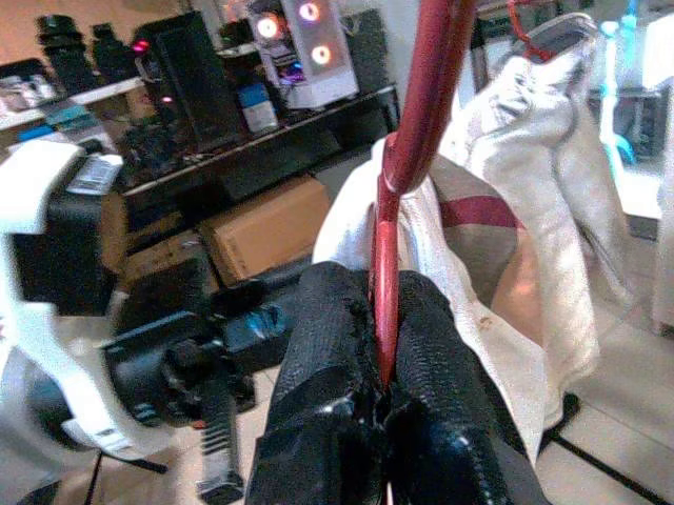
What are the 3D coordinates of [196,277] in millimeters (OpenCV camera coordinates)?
(-53, 12, 160)

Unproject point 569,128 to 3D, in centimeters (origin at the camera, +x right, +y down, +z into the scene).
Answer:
(29.3, -14.6, 52.9)

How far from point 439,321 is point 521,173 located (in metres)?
0.48

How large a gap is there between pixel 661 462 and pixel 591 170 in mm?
651

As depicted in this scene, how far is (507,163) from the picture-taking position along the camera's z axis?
18.90 inches

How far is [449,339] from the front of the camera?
2.69 inches

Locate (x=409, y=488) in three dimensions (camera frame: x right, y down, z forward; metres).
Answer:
(0.010, 0.034, 0.058)

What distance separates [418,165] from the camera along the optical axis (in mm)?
66

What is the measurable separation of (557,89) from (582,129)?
0.299ft

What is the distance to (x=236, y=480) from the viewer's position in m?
0.13

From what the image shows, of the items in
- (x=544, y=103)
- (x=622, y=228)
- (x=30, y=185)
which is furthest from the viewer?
(x=622, y=228)

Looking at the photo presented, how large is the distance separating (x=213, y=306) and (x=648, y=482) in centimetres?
101.9

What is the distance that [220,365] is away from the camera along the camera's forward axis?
143 mm

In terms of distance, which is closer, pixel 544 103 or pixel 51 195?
pixel 51 195

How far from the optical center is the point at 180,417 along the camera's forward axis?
0.14 m

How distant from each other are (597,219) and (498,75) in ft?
0.85

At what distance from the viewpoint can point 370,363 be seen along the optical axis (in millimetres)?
65

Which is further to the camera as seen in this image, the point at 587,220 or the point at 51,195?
the point at 587,220

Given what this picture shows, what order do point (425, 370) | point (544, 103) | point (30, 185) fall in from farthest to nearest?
point (544, 103) > point (30, 185) > point (425, 370)

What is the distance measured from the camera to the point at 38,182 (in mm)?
111

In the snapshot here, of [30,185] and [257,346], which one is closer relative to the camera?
[30,185]

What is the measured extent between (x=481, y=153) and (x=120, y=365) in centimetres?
43.5

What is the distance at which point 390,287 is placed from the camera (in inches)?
2.89
